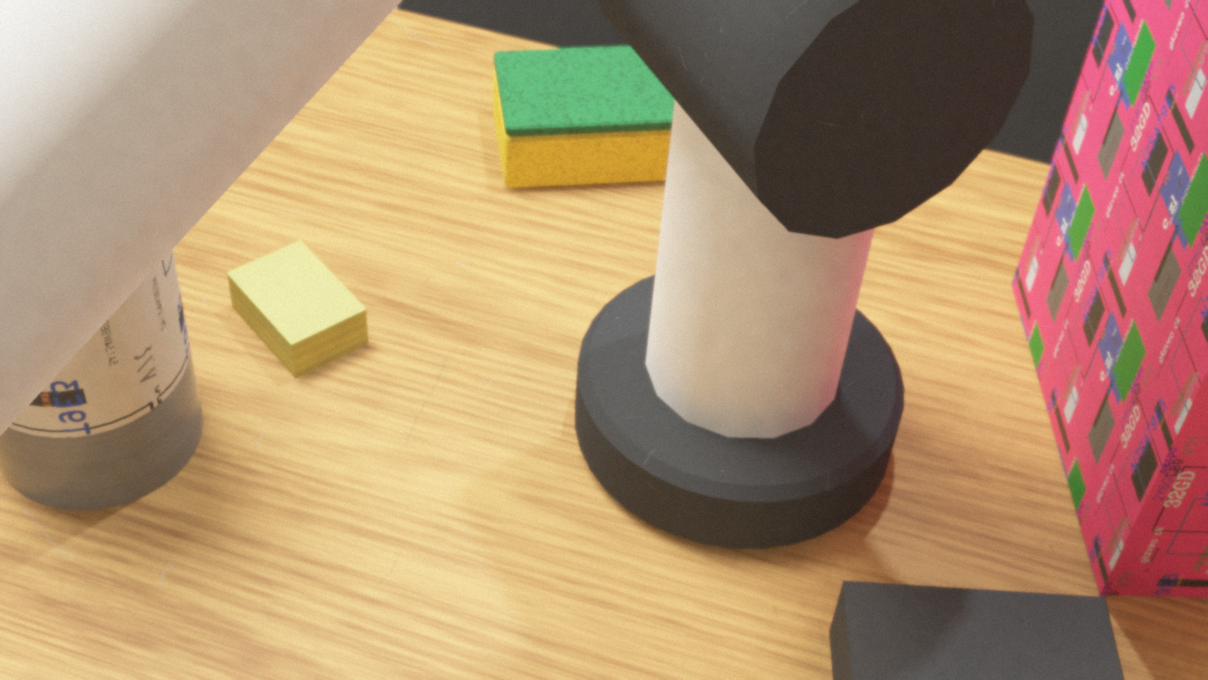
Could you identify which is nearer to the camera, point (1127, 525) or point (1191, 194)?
point (1191, 194)

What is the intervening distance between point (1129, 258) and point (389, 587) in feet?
0.926

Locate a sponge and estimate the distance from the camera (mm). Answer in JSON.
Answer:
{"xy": [580, 117], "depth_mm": 686}

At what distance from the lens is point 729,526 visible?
0.556 meters

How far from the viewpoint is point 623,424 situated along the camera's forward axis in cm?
56.2

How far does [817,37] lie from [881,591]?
20.0 centimetres

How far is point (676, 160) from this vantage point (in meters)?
0.506

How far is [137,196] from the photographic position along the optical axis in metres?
0.242

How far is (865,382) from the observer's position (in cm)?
58.4

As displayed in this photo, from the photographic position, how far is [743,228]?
0.494m

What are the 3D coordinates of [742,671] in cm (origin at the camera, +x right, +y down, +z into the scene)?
(4.7, 11.3, 53.3)

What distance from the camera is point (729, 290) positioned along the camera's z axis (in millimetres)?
514

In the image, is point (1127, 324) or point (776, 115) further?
point (1127, 324)

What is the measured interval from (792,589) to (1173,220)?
0.592 feet

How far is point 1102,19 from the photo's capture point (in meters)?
0.579

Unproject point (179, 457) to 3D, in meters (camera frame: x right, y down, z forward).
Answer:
(-0.156, 0.043, 0.576)

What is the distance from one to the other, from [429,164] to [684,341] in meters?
0.217

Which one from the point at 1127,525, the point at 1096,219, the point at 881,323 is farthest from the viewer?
the point at 881,323
